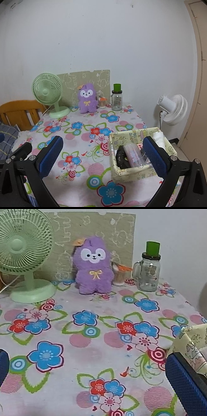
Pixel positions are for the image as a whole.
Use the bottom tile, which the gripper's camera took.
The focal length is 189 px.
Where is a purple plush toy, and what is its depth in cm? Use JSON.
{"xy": [92, 268], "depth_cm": 65.7}
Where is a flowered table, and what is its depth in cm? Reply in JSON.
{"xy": [72, 358], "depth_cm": 39.9}
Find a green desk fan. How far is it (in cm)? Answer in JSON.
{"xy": [20, 254], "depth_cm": 49.9}
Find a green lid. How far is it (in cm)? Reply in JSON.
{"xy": [153, 248], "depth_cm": 63.4}
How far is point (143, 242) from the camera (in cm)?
75.3
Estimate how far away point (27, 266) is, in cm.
53.9
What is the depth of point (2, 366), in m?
0.099
